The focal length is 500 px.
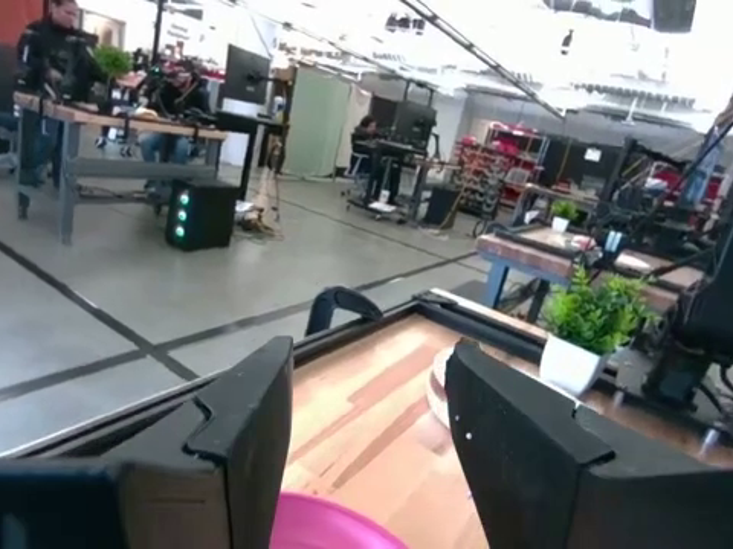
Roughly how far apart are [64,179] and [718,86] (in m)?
5.77

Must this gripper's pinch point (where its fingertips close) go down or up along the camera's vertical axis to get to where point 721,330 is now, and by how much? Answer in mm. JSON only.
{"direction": "down", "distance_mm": 47}

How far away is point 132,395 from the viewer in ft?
6.16

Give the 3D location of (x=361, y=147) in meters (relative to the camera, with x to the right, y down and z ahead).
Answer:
(-0.069, -1.429, 5.565)

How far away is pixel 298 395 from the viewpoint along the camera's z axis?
0.51 m

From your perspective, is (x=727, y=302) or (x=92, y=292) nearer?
(x=727, y=302)

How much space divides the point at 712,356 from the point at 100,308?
102.93 inches

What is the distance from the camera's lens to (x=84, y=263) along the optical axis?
3046mm

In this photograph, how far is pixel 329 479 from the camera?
397 mm

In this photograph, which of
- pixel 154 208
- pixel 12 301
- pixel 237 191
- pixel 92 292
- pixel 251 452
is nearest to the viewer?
pixel 251 452

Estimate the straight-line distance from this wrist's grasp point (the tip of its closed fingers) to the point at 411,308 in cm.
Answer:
71.7

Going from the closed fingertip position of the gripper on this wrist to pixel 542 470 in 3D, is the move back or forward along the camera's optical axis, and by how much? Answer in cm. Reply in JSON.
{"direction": "back", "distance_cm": 4.1}

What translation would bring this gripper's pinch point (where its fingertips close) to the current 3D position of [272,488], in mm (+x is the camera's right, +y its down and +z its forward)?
(-19, 17, -26)

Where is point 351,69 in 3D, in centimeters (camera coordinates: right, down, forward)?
(-17.2, -232.9, 561.4)

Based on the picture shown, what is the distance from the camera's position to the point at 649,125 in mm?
5286

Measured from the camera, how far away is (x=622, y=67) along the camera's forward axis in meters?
5.14

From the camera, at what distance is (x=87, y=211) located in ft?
13.33

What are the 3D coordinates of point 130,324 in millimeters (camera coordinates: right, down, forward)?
(-1197, 251, 2424)

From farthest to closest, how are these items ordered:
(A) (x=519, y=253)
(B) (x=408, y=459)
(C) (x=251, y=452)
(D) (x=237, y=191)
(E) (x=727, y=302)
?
(D) (x=237, y=191)
(A) (x=519, y=253)
(E) (x=727, y=302)
(B) (x=408, y=459)
(C) (x=251, y=452)

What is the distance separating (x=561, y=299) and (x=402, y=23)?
18.407 ft

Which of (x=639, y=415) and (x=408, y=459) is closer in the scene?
(x=408, y=459)

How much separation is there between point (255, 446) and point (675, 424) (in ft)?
2.42

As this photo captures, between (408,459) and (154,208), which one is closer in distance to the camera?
(408,459)

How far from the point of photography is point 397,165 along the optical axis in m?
5.56

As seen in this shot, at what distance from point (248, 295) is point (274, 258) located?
89.9 cm

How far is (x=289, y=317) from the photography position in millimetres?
3001

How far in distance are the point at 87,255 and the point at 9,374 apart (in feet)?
5.06
